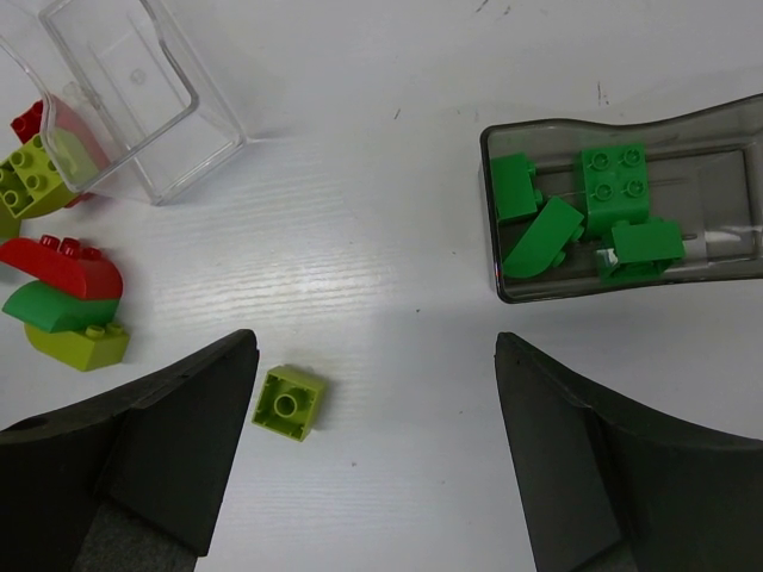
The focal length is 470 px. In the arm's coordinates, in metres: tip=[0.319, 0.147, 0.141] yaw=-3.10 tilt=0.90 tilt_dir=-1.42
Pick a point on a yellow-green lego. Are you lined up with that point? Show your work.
Yellow-green lego: pixel (99, 346)
Going straight down, the gripper lands at: (414, 320)
Gap right in the picture ≈ -0.180 m
Gap up in the picture ≈ -0.016 m
Picture right, in the arm's axes = (cos(yaw), sin(yaw)) = (cos(-3.10), sin(-3.10)) = (-0.999, -0.042)
Picture up, in the arm's axes = (-sin(yaw), cos(yaw)) = (0.042, -0.999)
Move = gap right · picture right + gap up · picture up = -0.180 · (-0.999, -0.042) + (-0.016) · (0.042, -0.999) = (0.179, 0.024) m
Goal = tip + move = (0.319, 0.147) + (0.179, 0.024) = (0.498, 0.171) m
Distance to move = √(0.179² + 0.024²) = 0.181 m
Lined up (within 0.02 m)? 0.181 ≥ 0.02, so no
